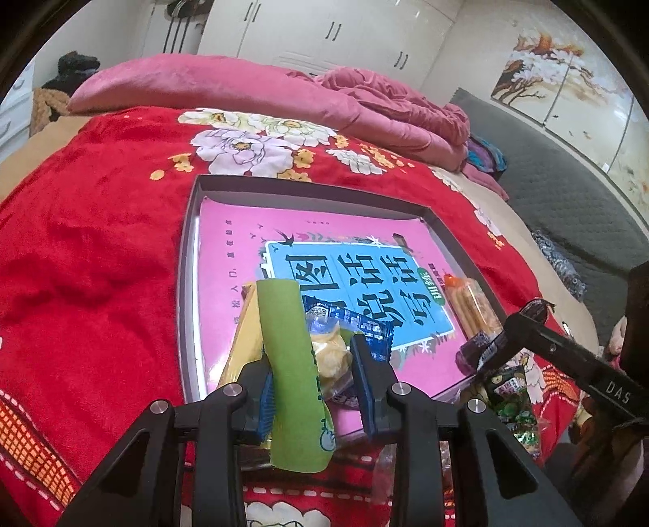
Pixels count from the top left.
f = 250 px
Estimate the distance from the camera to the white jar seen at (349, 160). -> not visible
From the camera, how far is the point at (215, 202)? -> 215 millimeters
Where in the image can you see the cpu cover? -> not in frame
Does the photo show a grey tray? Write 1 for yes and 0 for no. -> 1
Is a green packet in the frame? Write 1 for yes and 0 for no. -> 1
